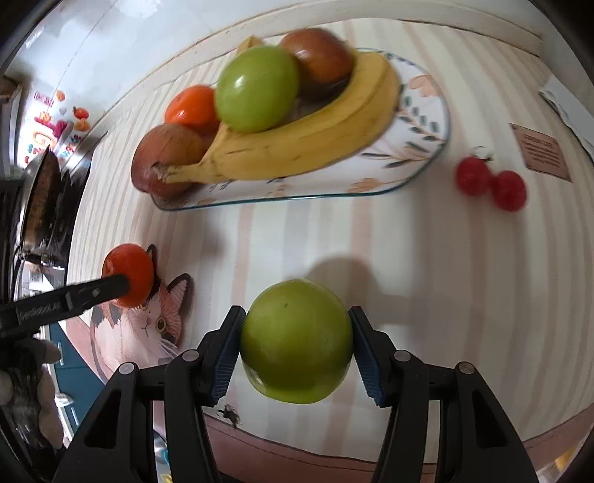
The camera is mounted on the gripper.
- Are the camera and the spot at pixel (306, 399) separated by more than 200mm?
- no
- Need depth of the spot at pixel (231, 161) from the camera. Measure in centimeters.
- 13.3cm
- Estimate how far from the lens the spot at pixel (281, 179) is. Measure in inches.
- 5.9in
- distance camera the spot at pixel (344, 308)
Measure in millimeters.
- 103mm
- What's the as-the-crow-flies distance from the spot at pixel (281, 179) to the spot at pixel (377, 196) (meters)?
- 0.065m
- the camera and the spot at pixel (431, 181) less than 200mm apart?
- yes
